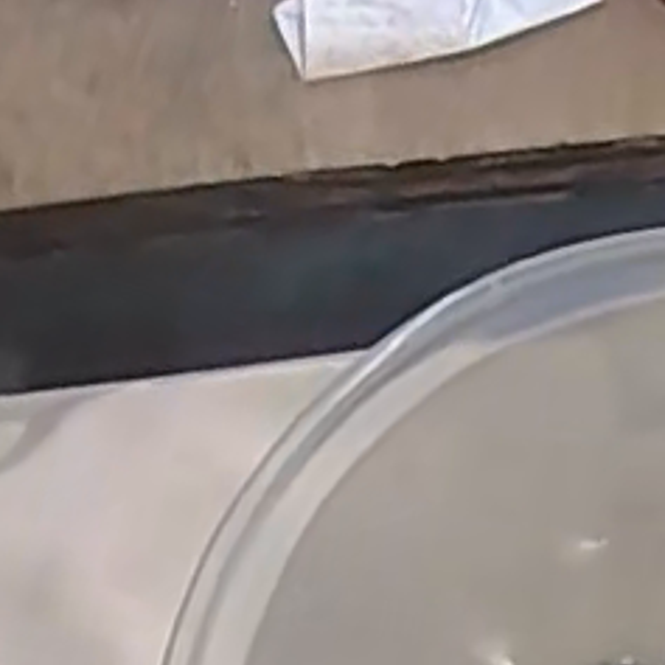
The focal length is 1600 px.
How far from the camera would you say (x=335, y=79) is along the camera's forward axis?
0.879 ft

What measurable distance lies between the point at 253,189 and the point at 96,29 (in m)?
0.04

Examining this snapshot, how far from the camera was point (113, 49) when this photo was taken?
0.901 ft

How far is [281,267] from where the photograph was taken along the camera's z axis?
0.28 metres

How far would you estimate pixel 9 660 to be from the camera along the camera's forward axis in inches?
9.20

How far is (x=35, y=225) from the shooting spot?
258mm

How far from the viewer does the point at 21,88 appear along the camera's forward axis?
270 millimetres

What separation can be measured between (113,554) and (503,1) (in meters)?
0.12

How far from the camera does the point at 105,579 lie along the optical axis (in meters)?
0.23

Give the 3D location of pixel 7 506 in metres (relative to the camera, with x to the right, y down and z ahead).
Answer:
(-0.049, 0.026, 0.245)

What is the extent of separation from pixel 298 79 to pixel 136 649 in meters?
0.10

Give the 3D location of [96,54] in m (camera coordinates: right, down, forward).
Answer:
(-0.040, -0.048, 0.273)

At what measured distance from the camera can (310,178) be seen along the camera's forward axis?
261 mm

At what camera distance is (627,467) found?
0.821 feet

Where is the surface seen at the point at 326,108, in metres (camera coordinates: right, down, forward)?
(-0.001, -0.038, 0.266)
